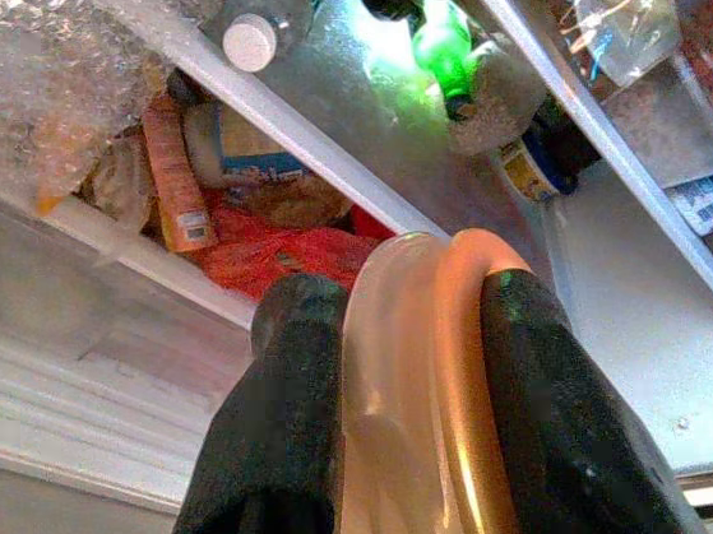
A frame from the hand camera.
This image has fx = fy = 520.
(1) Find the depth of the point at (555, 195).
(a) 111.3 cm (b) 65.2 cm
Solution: (b) 65.2 cm
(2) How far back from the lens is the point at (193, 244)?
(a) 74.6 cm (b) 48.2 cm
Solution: (b) 48.2 cm
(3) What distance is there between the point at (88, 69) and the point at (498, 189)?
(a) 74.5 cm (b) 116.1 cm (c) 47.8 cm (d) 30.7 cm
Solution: (c) 47.8 cm
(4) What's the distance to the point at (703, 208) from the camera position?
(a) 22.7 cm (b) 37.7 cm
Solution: (b) 37.7 cm
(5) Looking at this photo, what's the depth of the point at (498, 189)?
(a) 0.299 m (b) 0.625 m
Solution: (b) 0.625 m
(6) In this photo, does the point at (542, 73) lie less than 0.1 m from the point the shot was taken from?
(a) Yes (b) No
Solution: (b) No
